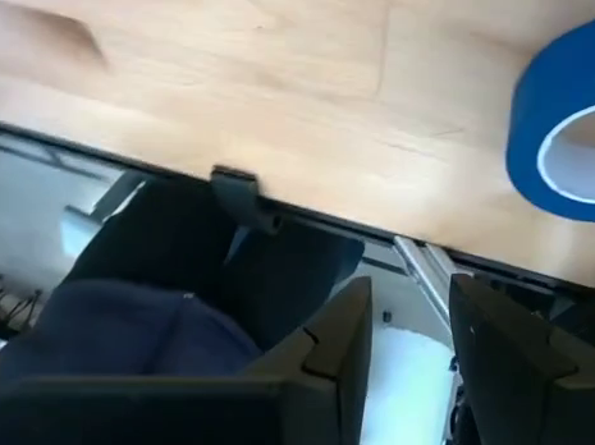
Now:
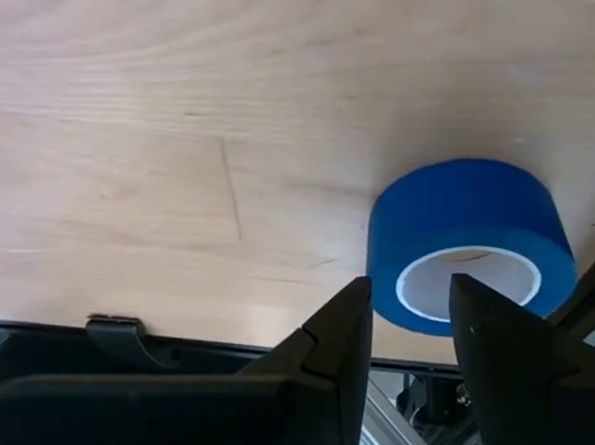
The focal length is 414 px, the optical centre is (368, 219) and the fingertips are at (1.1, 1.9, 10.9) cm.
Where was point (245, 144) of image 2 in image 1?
out of view
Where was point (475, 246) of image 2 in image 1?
out of view
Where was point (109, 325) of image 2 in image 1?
[229, 179]
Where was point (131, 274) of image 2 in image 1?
[262, 123]
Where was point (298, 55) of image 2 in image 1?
out of view
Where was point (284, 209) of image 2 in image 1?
[432, 60]
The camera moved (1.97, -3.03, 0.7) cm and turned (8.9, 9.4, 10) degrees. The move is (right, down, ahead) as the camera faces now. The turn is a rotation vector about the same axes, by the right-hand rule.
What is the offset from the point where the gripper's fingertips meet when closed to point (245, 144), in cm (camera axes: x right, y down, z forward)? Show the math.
Same point in image 1: out of view, so can't triangulate
Depth by eye ≈ 12.4 cm
Right of the camera = (x − centre x) × depth / focal length = (245 − 368) × 12.4 / 414 = -3.7 cm
Down from the camera = (y − centre y) × depth / focal length = (144 − 219) × 12.4 / 414 = -2.2 cm
From the fingertips = (right, down, depth) − fingertips = (-3.7, -2.2, 12.4) − (1.1, 1.9, 10.9) = (-4.8, -4.1, 1.5) cm
If I closed now, would that point be between the fingertips? no
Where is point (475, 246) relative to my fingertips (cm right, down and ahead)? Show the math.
Same point in image 1: out of view, so can't triangulate
Depth by eye ≈ 10.4 cm
Right of the camera = (x − centre x) × depth / focal length = (475 − 368) × 10.4 / 414 = 2.7 cm
Down from the camera = (y − centre y) × depth / focal length = (246 − 219) × 10.4 / 414 = 0.7 cm
From the fingertips = (right, down, depth) − fingertips = (2.7, 0.7, 10.4) − (1.1, 1.9, 10.9) = (1.6, -1.2, -0.5) cm
If I closed now, would that point be between the fingertips? maybe
